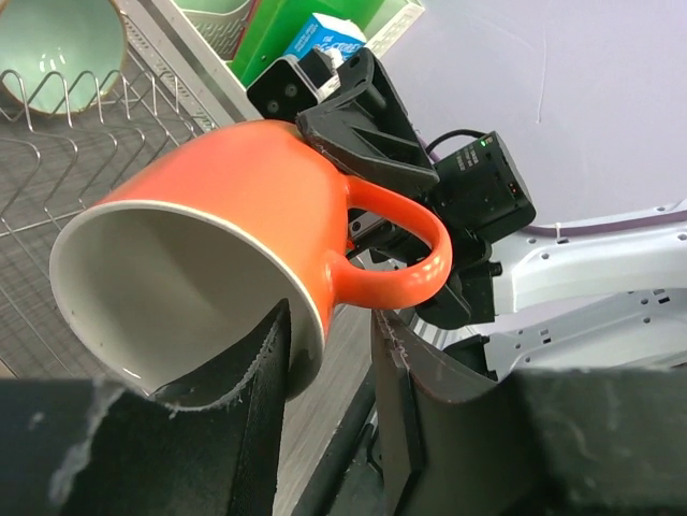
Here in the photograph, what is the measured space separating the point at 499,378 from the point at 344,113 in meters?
0.34

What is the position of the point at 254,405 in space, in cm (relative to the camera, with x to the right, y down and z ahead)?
(-1.6, 2.6, 7.6)

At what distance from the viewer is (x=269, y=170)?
130 mm

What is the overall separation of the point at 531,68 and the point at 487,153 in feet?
1.39

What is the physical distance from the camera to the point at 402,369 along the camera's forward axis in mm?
88

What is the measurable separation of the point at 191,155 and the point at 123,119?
419 millimetres

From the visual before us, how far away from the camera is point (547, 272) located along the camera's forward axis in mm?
324

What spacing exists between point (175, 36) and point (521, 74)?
0.48 meters

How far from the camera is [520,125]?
2.095ft

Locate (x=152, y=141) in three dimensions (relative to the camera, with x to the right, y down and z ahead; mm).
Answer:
(-224, -139, 490)

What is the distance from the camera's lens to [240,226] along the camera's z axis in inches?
4.09

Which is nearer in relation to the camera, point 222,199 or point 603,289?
point 222,199

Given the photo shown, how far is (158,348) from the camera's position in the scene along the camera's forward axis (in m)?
0.14

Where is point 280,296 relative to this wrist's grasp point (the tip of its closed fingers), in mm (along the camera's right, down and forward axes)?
(-20, -5, 4)

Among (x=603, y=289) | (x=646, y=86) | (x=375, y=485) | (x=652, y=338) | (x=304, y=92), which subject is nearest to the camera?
(x=304, y=92)

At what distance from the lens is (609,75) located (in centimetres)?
57.4

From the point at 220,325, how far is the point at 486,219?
20.3cm

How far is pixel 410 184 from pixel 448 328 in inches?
7.08

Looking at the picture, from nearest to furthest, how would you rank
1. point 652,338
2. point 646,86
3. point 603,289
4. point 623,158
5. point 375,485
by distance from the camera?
point 603,289 → point 652,338 → point 375,485 → point 646,86 → point 623,158

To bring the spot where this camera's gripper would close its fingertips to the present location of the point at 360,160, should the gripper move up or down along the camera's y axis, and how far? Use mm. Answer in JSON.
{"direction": "up", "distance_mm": 59}

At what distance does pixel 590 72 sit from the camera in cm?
58.1

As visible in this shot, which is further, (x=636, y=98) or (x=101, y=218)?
(x=636, y=98)

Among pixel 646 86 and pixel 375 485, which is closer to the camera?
pixel 375 485

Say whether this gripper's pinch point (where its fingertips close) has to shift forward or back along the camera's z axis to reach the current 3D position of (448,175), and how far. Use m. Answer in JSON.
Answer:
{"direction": "forward", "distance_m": 0.141}

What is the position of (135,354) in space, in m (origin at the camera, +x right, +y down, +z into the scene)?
(-0.069, 0.031, 0.138)

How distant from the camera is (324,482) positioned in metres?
0.42

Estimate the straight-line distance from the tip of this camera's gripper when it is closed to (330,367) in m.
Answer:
0.37
